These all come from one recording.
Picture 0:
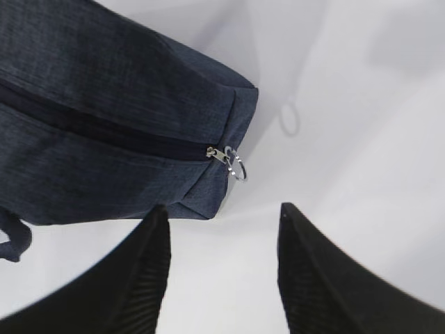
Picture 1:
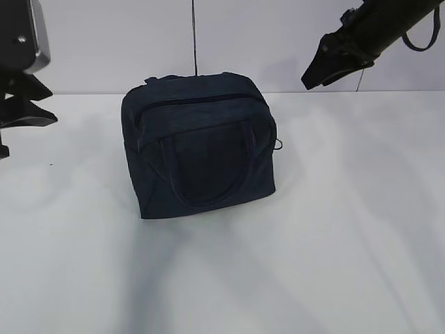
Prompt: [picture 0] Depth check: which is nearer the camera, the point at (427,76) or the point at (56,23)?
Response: point at (56,23)

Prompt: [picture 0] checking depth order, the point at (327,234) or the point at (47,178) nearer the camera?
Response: point at (47,178)

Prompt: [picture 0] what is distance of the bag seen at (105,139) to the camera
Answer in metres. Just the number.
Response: 0.17

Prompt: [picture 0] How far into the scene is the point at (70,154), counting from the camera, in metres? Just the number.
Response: 0.16

